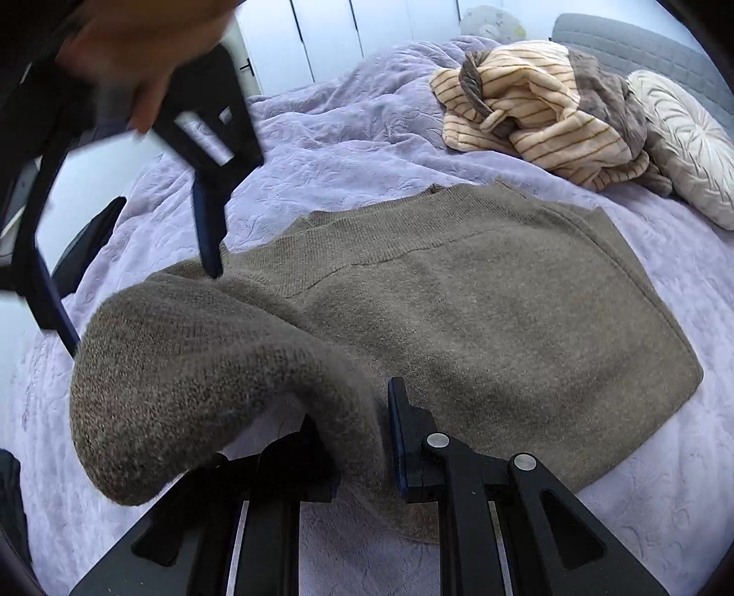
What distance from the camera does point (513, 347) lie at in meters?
0.167

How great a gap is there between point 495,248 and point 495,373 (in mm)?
118

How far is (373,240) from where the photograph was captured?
255mm

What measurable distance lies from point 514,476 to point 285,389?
2.70 inches

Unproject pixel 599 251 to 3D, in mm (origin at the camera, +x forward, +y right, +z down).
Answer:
(204, 233, -57)

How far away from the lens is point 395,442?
8.6 cm

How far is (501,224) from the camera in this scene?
9.53 inches

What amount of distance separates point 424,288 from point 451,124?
34.9 cm

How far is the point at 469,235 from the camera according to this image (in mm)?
237

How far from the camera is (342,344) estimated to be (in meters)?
0.183

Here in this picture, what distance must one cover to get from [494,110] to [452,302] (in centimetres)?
33.5

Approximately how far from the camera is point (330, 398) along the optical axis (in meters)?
0.078

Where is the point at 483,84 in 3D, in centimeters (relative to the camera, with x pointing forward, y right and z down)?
(28.8, 17.4, -32.8)

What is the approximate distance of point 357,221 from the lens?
10.75 inches

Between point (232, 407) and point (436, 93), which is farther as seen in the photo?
point (436, 93)

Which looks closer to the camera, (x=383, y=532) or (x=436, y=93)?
(x=383, y=532)

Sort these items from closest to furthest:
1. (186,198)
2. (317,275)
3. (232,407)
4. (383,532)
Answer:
(232,407)
(383,532)
(317,275)
(186,198)
